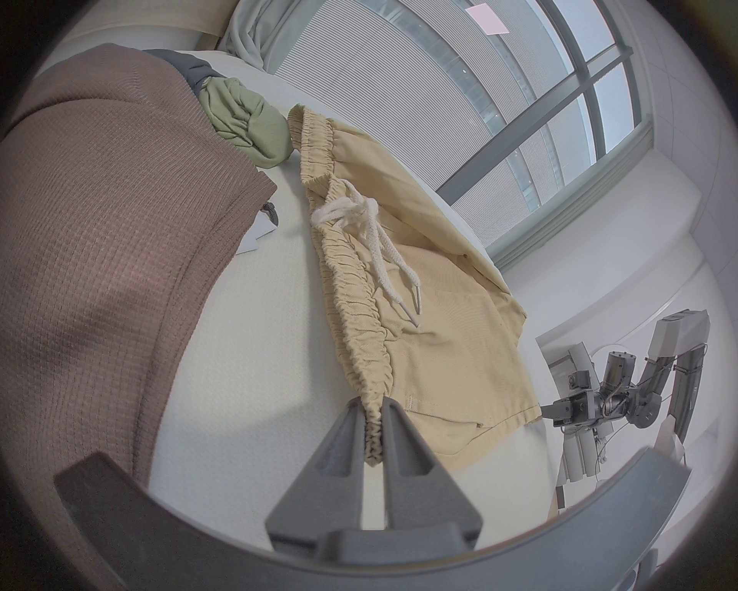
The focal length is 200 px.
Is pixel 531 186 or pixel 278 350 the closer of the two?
pixel 278 350

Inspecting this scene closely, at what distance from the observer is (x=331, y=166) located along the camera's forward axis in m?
0.145

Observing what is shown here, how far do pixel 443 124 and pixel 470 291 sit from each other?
130.1 cm

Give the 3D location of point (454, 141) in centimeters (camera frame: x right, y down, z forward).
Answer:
(55.7, -100.3, 102.7)

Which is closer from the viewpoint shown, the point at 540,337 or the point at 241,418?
the point at 241,418

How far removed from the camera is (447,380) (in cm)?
12.9

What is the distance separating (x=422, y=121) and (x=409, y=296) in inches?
51.90

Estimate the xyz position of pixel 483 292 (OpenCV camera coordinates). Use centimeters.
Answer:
(14.6, -0.5, 23.4)

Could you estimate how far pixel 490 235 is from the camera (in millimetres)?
1573

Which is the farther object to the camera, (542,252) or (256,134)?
(542,252)

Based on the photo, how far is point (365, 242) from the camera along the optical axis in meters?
0.134

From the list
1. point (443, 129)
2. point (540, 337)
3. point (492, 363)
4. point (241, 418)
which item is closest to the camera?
point (241, 418)

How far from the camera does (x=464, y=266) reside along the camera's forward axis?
0.232 metres

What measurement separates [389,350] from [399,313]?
27 millimetres

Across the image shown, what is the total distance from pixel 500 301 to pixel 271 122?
343mm

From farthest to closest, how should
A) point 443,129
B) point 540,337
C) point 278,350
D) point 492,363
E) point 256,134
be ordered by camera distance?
point 540,337 > point 443,129 > point 492,363 > point 256,134 > point 278,350

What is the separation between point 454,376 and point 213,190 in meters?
0.185

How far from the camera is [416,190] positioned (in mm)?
167

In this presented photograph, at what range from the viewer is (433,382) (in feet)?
0.389

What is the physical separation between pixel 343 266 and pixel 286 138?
0.505 feet

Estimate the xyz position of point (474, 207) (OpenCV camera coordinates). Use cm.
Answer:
(80.6, -68.1, 134.4)

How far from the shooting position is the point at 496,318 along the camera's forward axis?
0.224 m

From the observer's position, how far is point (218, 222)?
72mm
